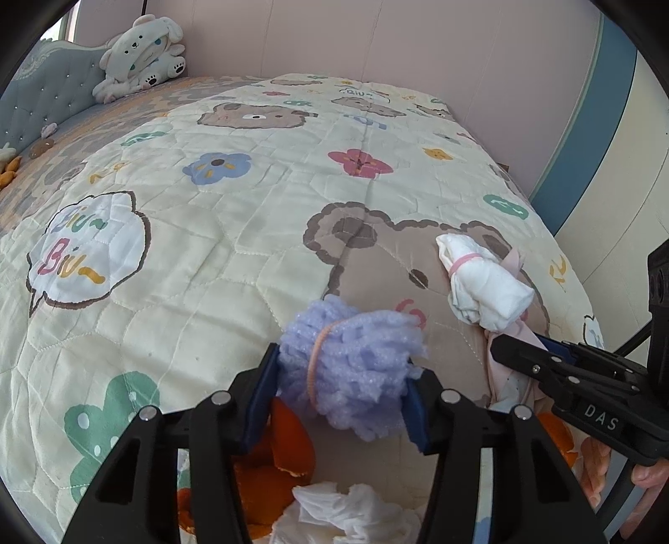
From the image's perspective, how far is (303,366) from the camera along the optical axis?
0.335 ft

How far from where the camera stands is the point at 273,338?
133 millimetres

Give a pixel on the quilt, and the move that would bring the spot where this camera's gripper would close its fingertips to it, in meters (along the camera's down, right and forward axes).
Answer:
(209, 260), offset (-0.051, -0.085, 0.029)

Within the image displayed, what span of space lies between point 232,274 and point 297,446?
0.11 metres

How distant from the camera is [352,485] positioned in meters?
0.09

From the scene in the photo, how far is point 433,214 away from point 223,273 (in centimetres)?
21.0

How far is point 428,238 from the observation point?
216 mm

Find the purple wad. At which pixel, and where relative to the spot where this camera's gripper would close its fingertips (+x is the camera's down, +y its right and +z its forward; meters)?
(356, 360), offset (-0.007, 0.008, -0.039)

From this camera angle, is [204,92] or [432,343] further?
[204,92]

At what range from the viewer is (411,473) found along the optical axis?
0.320 ft

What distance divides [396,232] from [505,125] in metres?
1.46

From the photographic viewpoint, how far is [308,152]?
300 mm

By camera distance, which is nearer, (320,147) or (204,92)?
(320,147)

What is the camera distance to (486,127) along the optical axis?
1.04m

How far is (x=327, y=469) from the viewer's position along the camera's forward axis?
95mm

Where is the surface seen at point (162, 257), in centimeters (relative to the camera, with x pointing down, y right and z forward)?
(-1.9, -12.3, 15.3)

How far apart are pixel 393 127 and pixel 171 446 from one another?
25.21 inches

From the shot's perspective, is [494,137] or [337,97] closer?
[337,97]

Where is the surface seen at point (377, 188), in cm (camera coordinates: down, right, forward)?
(-10.4, 4.7, 26.3)
